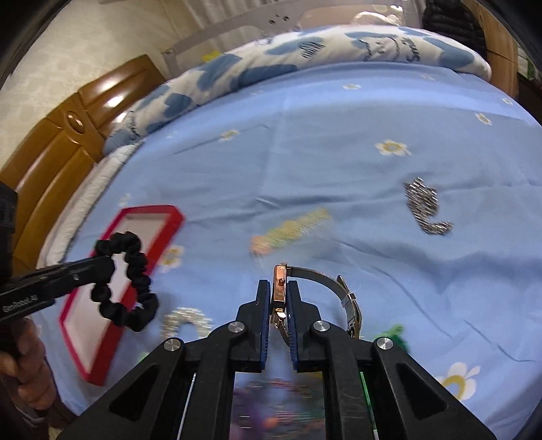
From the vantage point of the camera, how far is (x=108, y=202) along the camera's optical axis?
486mm

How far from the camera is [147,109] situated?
72.3 centimetres

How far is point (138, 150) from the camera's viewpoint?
2.268ft

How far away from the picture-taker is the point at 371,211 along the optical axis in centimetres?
19.9

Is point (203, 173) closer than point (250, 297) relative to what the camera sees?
No

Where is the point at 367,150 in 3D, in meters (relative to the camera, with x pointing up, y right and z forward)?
(0.115, 0.128, 0.256)

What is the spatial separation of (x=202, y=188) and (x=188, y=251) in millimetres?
126

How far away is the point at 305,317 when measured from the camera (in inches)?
3.50

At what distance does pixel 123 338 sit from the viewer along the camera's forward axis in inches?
7.31

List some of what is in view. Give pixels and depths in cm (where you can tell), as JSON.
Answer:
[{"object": "red box", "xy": [154, 239]}, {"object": "quilt", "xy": [305, 58], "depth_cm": 54.7}, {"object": "grey mesh strap", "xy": [346, 298]}, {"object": "silvery chain", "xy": [425, 206]}, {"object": "rose-gold watch", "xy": [280, 288], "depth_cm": 12.1}]

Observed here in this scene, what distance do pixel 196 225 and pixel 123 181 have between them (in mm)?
500

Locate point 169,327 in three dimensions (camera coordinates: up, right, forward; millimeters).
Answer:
(-99, -109, 179)

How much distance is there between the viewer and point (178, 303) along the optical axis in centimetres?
20.0

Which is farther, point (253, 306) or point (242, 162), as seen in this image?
point (242, 162)

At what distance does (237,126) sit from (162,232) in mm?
316

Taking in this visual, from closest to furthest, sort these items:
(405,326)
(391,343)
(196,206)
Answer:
(391,343)
(405,326)
(196,206)

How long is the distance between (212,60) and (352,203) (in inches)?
36.91

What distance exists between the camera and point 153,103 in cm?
72.0
